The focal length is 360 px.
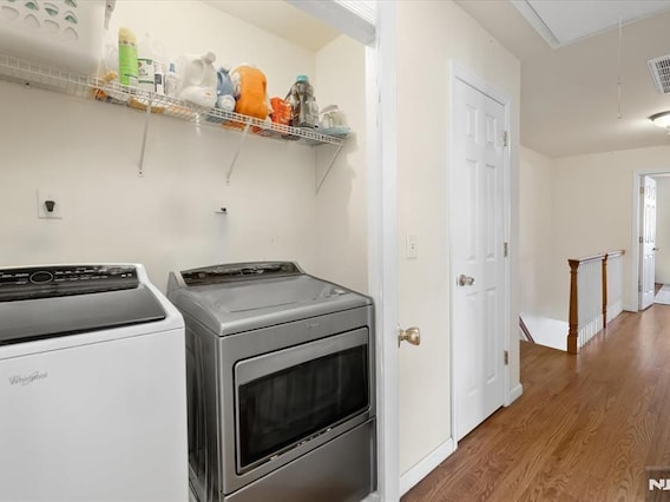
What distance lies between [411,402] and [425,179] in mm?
1110

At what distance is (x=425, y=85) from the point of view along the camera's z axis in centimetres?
178

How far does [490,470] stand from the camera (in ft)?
5.98

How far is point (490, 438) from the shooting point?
2097mm

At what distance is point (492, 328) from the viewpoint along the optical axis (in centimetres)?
234

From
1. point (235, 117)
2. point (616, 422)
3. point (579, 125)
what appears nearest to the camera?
point (235, 117)

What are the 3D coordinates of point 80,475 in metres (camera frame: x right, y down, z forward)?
(-0.57, 0.51, 0.82)

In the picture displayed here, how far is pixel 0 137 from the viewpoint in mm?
1259

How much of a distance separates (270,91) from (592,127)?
13.4ft

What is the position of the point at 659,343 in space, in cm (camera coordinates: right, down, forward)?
(352, 100, 377)

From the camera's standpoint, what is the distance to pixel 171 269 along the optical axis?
1.61 m

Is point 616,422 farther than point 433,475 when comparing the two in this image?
Yes

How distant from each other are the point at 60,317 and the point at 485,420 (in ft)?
7.73

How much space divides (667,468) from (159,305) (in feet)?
8.26

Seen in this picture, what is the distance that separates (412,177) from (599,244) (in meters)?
5.46

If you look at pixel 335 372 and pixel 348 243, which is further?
pixel 348 243

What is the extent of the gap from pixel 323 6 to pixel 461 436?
7.32 ft

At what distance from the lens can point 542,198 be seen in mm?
5738

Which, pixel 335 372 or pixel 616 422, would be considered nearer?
pixel 335 372

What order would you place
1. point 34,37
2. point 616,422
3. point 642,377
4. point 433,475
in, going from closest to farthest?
1. point 34,37
2. point 433,475
3. point 616,422
4. point 642,377

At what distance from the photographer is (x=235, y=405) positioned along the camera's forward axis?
3.55 ft

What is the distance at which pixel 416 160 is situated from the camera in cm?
175

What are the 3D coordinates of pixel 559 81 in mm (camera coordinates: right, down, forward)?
(1853, -1393, 2890)
